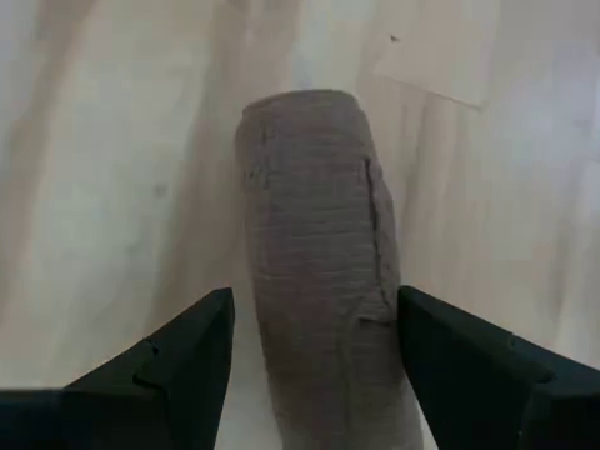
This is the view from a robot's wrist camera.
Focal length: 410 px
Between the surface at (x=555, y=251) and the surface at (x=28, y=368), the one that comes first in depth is the surface at (x=28, y=368).
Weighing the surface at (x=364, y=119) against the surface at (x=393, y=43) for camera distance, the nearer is the surface at (x=364, y=119).
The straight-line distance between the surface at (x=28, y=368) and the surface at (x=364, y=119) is 0.107 meters.
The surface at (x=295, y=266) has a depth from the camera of 0.088 meters.
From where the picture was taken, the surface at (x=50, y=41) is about 0.101 meters away.
